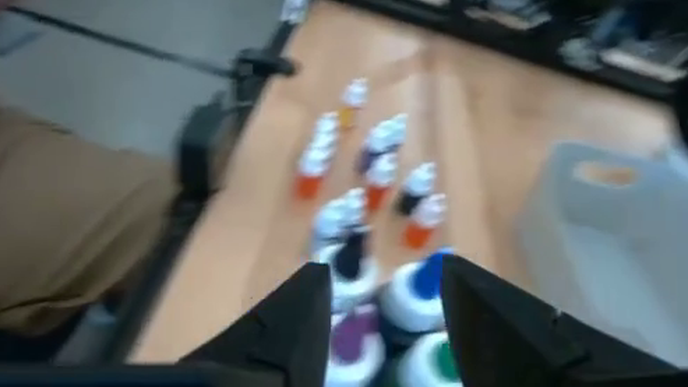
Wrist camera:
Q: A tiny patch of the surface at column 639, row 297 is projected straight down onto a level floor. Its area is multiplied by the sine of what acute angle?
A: ~88°
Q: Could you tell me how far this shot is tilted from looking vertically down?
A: ~48°
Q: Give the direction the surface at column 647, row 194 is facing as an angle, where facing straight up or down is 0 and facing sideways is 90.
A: ~83°
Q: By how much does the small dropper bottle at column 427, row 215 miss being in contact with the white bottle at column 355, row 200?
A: ~4 centimeters
